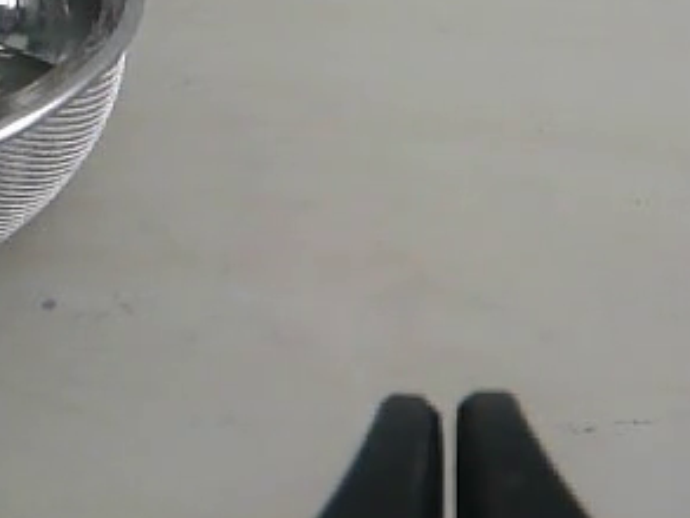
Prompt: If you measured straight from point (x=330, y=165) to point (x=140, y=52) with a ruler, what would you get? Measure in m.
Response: 0.120

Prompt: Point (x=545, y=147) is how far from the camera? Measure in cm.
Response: 45.8

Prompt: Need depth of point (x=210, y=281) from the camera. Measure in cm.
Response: 40.0

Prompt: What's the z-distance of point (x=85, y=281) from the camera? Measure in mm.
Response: 402

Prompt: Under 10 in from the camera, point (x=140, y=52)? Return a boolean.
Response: False

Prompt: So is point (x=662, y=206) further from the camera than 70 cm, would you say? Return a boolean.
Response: False

